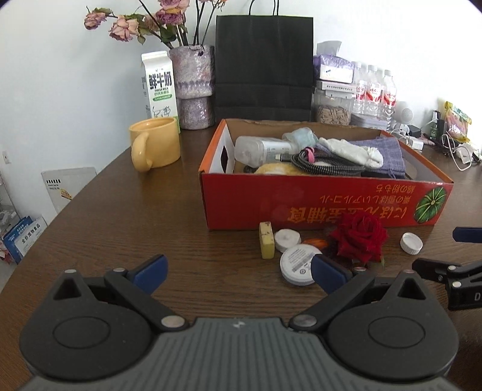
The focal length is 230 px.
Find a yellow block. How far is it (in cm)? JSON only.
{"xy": [267, 244], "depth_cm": 20.1}
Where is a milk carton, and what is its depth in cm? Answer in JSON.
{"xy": [158, 87], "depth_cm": 48.2}
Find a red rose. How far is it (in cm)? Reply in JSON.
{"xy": [358, 241], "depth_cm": 18.0}
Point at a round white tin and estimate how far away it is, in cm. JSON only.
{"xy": [298, 268], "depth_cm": 18.5}
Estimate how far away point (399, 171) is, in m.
0.26
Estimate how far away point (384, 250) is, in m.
0.21
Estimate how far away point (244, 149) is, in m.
0.34
